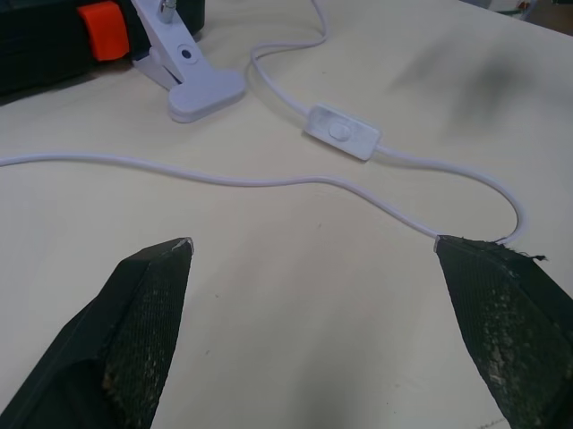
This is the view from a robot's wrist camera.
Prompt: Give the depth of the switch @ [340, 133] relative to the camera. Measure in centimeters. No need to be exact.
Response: 26 centimeters.

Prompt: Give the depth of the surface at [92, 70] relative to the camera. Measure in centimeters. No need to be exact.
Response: 30 centimeters.

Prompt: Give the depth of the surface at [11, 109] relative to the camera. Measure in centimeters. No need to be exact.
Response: 26 centimeters.

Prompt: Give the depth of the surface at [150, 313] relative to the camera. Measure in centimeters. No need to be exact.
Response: 7 centimeters.

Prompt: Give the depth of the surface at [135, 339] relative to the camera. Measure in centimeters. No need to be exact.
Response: 7 centimeters.

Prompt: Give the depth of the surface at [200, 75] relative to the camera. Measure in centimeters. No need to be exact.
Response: 28 centimeters.

